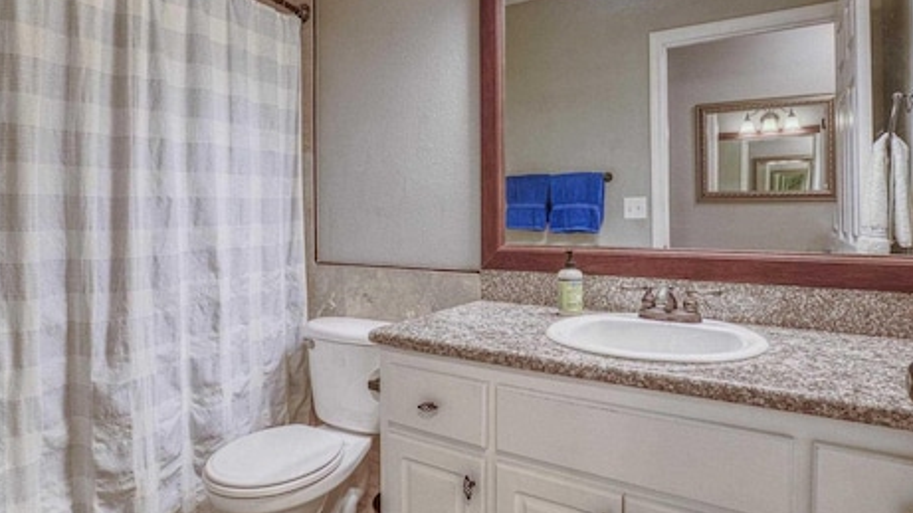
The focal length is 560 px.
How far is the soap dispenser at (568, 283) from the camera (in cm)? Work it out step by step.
Endpoints: (570, 250), (570, 315)
Real size ≈ 18.0 cm
Size in the image = 315 - 250 = 65 px
Distance from the camera = focal length · real size / size in the image = 560 · 18.0 / 65 = 155.1 cm
